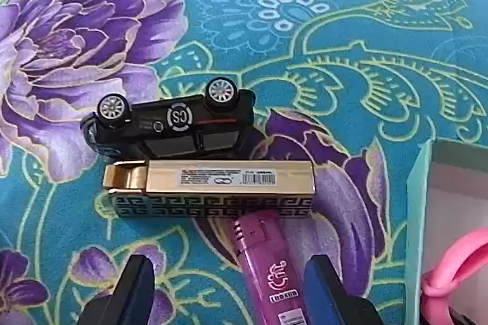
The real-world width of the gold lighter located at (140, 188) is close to 0.9 inches.
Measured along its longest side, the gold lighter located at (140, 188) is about 3.1 inches.
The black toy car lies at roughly 5.9 inches from the camera.
